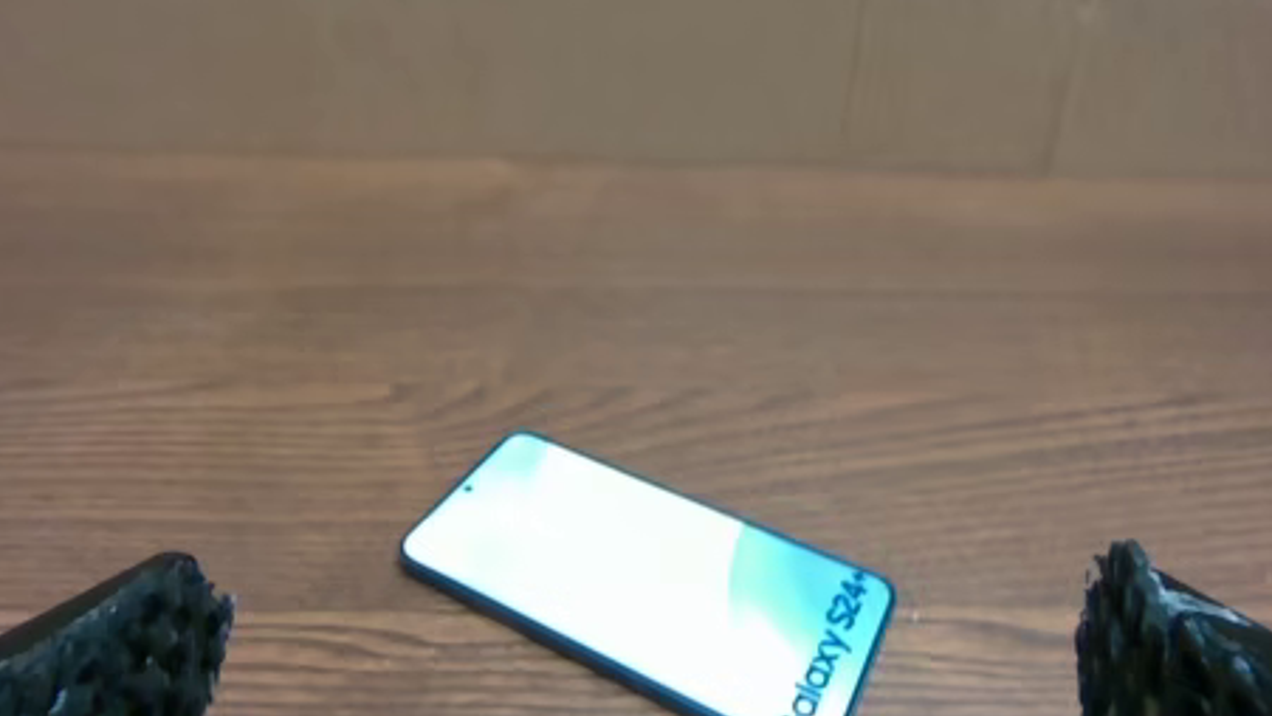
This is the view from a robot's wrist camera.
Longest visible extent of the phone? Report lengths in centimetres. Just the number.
15.1

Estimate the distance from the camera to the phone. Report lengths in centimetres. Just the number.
28.9

